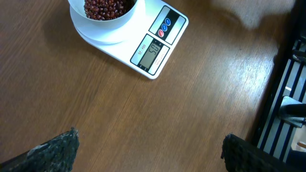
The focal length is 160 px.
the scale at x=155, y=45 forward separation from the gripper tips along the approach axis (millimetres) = 243
